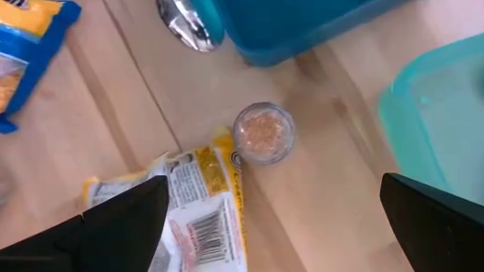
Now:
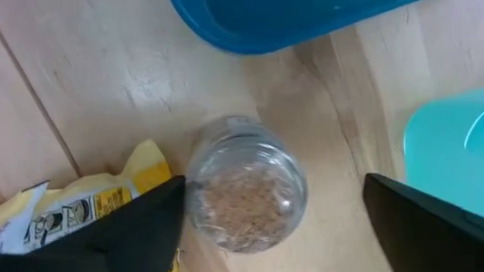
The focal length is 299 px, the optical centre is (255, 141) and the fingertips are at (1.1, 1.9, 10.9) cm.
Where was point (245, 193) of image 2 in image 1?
[261, 124]
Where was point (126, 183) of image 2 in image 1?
[209, 143]
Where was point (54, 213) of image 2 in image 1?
[174, 161]
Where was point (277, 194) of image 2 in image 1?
[277, 125]
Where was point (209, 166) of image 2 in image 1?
[244, 114]
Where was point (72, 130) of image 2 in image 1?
[179, 127]
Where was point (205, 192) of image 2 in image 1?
[242, 124]
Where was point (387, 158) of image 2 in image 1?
[373, 130]
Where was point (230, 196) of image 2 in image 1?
[253, 126]
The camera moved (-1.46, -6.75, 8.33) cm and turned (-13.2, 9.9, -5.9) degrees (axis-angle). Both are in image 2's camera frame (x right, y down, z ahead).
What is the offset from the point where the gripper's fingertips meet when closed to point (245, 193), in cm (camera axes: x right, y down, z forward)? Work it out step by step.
Match in image 1: (261, 124)
Lens distortion: small
With the camera's turn undone = (261, 124) rotated by (13.2, -9.9, 5.9) degrees = (214, 50)
Disparity in y = 50 - 193 = -143 px
Pixels from centre = 50 - 141 = -91 px
Depth = (focal length * move down - pixels from centre * move ahead) / disparity = (299 * (-6.75) - (-91) * 8.33) / (-143) = (-2018.25 - (-758.03)) / (-143) = -1260.22 / (-143) = 8.8 cm
Right of the camera = (x - centre x) * depth / focal length = (245 - 255) * 8.8 / 299 = -0.3 cm
Down from the camera = (y - centre y) * depth / focal length = (193 - 141) * 8.8 / 299 = 1.5 cm
Offset = (right, down, depth) - fingertips = (-0.3, 1.5, 8.8) - (1.1, 1.9, 10.9) = (-1.4, -0.4, -2.1) cm
Between the fingers? maybe
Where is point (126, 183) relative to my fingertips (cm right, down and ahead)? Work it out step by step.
Match in image 1: (209, 143)
Lens distortion: small
With the camera's turn undone = (209, 143) rotated by (13.2, -9.9, 5.9) degrees = (156, 63)
Disparity in y = 63 - 183 = -120 px
Pixels from centre = 63 - 141 = -78 px
Depth = (focal length * move down - pixels from centre * move ahead) / disparity = (299 * (-6.75) - (-78) * 8.33) / (-120) = (-2018.25 - (-649.74)) / (-120) = -1368.51 / (-120) = 11.4 cm
Right of the camera = (x - centre x) * depth / focal length = (126 - 255) * 11.4 / 299 = -4.9 cm
Down from the camera = (y - centre y) * depth / focal length = (183 - 141) * 11.4 / 299 = 1.6 cm
Offset = (right, down, depth) - fingertips = (-4.9, 1.6, 11.4) - (1.1, 1.9, 10.9) = (-6.0, -0.3, 0.5) cm
Between the fingers? no
